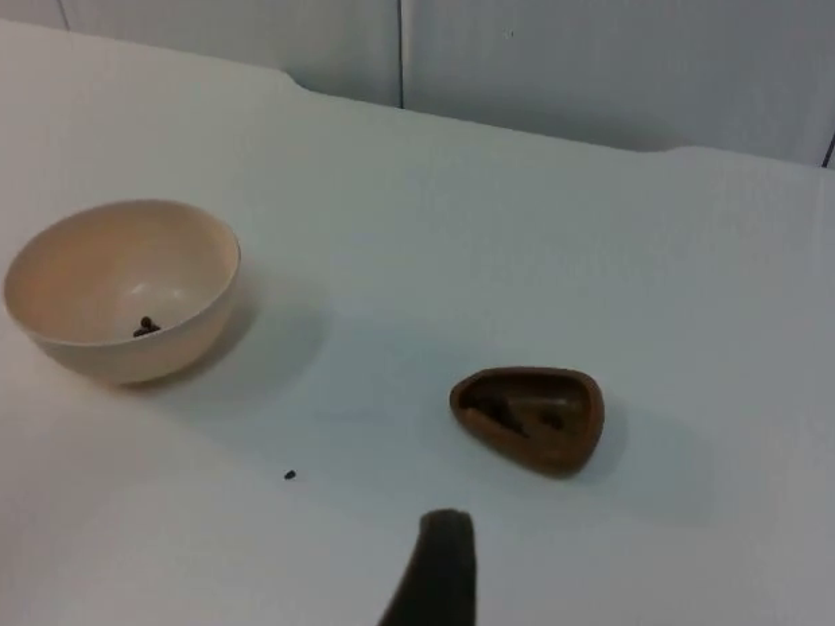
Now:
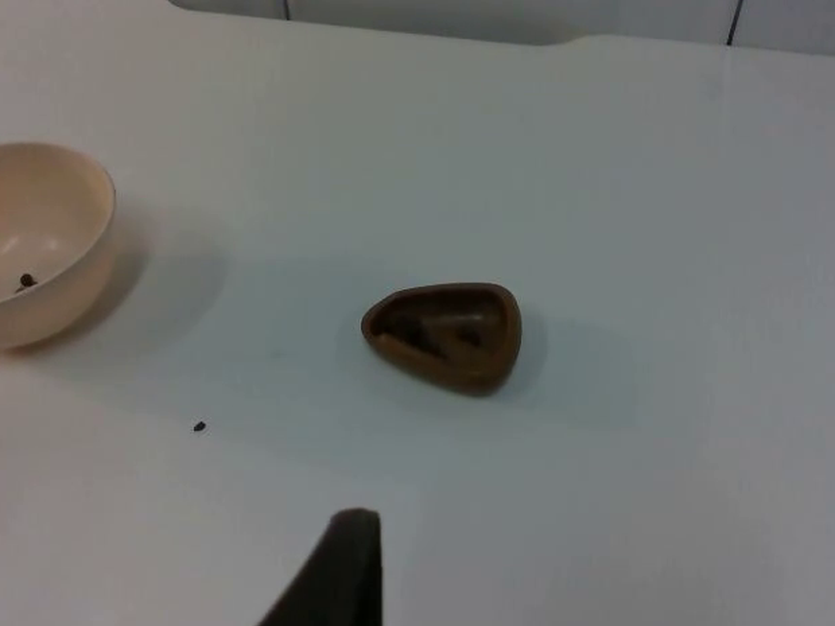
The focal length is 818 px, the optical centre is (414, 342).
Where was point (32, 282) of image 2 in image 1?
[153, 324]
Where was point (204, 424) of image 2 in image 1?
[294, 473]
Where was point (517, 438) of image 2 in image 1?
[591, 523]
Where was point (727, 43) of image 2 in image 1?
[823, 165]
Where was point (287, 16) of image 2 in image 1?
[401, 103]
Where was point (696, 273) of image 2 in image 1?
[779, 384]
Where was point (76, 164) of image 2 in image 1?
[207, 224]
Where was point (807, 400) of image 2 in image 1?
out of view
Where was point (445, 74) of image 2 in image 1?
[545, 170]
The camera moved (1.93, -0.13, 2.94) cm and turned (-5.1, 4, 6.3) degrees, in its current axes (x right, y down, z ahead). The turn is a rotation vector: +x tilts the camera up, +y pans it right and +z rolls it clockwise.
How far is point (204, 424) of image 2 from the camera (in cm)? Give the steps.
Match in image 1: (294, 473)
Lens distortion: small
With the camera's turn undone = (294, 473) rotated by (5.1, -4, -6.3) degrees = (248, 416)
Disparity in x = 248 − 204 = 44 px
Pixels from centre = 248 − 414 = -166 px
Depth = (focal length × move right − pixels from centre × move ahead) / disparity = (818 × 1.93 − (-166) × 2.94) / 44 = (1578.74 − (-488.04)) / 44 = 2066.78 / 44 = 47.0 cm
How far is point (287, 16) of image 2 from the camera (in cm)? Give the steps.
Match in image 1: (401, 103)
Lens distortion: small
With the camera's turn undone = (401, 103) rotated by (5.1, -4, -6.3) degrees = (311, 27)
Disparity in x = 311 − 287 = 24 px
Pixels from centre = 311 − 414 = -103 px
Depth = (focal length × move right − pixels from centre × move ahead) / disparity = (818 × 1.93 − (-103) × 2.94) / 24 = (1578.74 − (-302.82)) / 24 = 1881.56 / 24 = 78.4 cm
